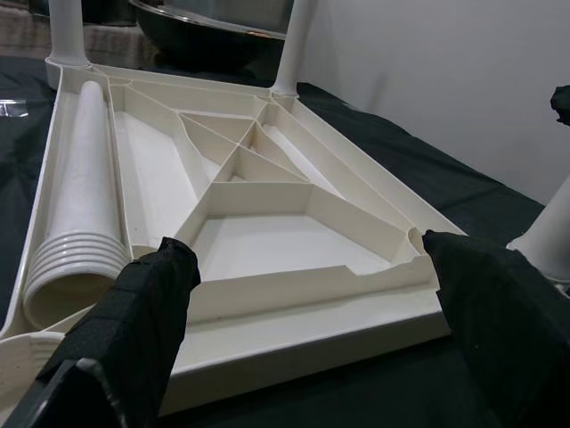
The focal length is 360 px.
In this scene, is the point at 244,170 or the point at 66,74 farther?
the point at 66,74

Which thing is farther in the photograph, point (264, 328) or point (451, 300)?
point (264, 328)

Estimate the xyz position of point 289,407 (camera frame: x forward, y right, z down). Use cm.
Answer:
(18.1, -0.2, 9.6)

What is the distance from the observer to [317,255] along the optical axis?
287mm

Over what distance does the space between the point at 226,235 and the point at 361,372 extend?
0.434ft

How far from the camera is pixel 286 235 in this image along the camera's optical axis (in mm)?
299

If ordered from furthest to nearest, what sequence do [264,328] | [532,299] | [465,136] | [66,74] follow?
1. [465,136]
2. [66,74]
3. [264,328]
4. [532,299]

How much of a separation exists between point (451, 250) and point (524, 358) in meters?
0.030

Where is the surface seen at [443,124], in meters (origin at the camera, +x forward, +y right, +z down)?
(0.716, 0.293, -0.176)

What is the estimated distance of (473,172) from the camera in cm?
66.0

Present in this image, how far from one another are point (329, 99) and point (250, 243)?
0.656m

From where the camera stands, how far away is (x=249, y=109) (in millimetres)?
545

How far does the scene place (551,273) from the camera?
30.9 cm

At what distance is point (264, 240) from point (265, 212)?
0.038 meters

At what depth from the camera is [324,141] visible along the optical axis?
0.464 metres

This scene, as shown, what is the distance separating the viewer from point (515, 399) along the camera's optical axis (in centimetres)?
6.8

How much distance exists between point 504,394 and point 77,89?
19.69 inches

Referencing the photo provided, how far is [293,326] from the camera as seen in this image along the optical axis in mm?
205

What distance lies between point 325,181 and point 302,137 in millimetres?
88

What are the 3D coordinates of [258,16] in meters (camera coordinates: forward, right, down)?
(0.882, -0.082, -0.479)

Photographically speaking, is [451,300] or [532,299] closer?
[532,299]

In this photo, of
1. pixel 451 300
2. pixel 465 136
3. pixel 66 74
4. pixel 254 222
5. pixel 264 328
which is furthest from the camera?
pixel 465 136

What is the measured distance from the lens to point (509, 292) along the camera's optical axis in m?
0.071
